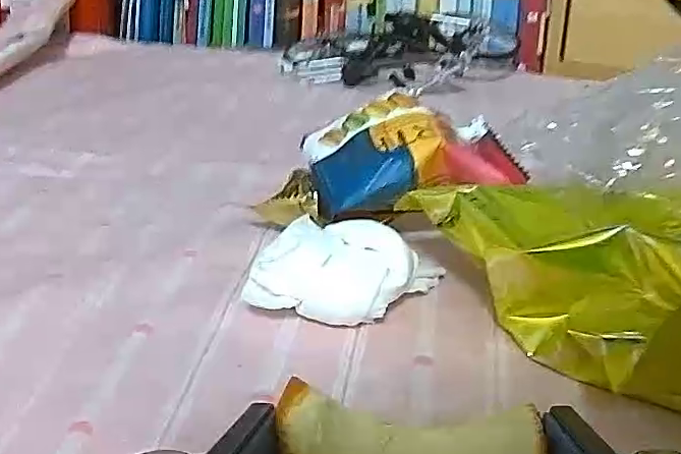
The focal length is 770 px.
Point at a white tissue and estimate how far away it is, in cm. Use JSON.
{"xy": [339, 273], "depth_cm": 23.3}
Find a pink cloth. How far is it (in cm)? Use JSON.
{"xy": [22, 278], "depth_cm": 24.5}
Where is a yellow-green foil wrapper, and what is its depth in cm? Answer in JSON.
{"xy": [605, 291], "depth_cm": 20.8}
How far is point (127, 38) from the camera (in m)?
0.596
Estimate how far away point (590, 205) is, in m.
0.224
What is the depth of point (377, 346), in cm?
23.2
